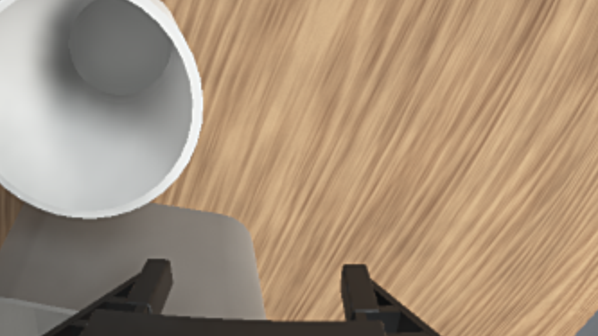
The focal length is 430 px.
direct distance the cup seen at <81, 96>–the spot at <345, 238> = 7.2 inches.
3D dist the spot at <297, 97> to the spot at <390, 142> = 2.5 inches.
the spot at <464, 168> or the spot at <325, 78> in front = The spot at <325, 78>.
